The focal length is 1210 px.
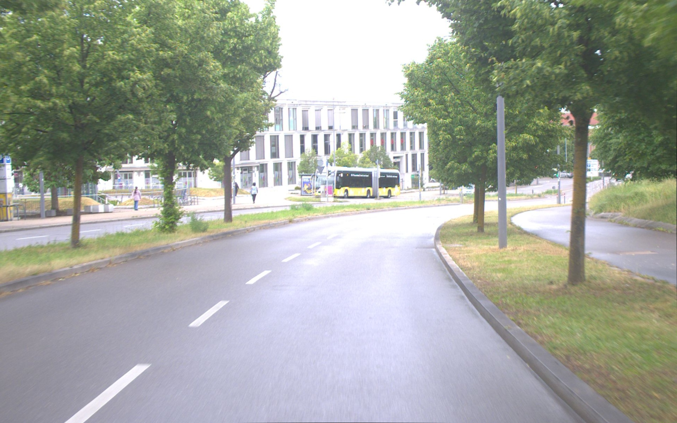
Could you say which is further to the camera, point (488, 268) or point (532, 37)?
point (488, 268)

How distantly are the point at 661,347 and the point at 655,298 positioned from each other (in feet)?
13.7

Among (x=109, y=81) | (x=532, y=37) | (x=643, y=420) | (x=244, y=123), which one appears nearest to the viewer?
(x=643, y=420)

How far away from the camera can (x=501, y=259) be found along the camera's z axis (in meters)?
23.3

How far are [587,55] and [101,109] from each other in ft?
46.1

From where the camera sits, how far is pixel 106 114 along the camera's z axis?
25.5 meters

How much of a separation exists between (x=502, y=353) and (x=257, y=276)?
386 inches

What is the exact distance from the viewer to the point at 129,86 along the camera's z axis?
24.4 meters

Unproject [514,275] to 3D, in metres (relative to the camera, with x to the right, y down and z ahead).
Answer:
(2.86, 1.09, 19.36)

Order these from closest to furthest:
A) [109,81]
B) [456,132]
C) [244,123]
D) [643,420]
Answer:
[643,420] → [109,81] → [456,132] → [244,123]

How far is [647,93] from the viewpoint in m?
14.4

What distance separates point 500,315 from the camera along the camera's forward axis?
44.8 ft

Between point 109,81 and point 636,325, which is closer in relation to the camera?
point 636,325

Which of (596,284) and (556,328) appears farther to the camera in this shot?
(596,284)

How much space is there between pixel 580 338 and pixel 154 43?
49.4 ft

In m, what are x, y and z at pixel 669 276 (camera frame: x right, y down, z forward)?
(4.80, 0.99, 17.41)

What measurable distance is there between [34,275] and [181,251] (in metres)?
9.62

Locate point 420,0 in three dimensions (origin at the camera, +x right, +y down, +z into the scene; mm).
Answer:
(1145, -2781, 16395)

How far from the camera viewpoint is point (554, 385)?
9382 millimetres

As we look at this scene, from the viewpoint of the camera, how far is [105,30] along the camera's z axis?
2509cm

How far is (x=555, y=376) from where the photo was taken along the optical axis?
9257mm

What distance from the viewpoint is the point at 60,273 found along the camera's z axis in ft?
63.9

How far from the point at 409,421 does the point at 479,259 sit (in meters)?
15.7
